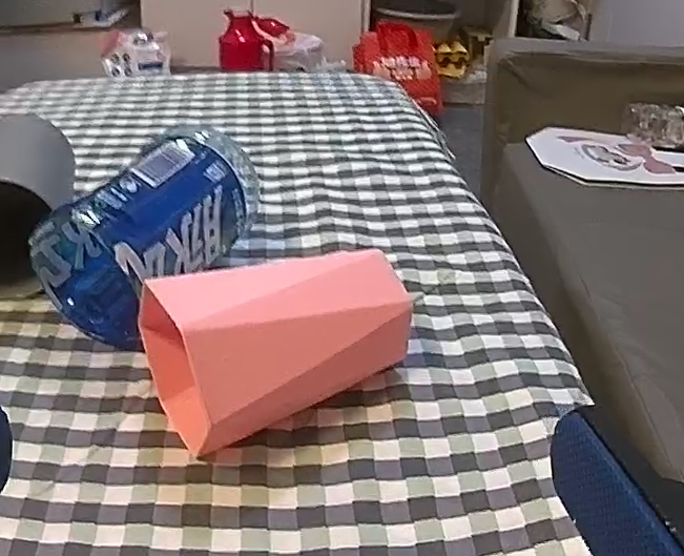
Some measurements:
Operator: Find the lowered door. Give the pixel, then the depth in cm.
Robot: I'd need a view that shows the lowered door, and this one doesn't.
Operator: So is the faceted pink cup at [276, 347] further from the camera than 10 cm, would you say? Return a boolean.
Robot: true
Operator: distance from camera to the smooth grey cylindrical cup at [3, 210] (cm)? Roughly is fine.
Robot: about 34 cm
